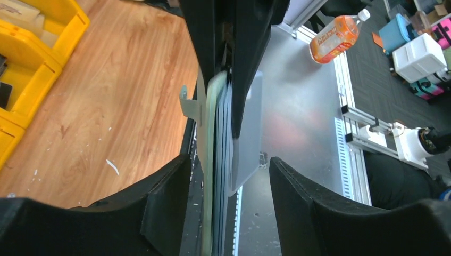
range to the bin near (32, 73) from gripper tips (inches)	17
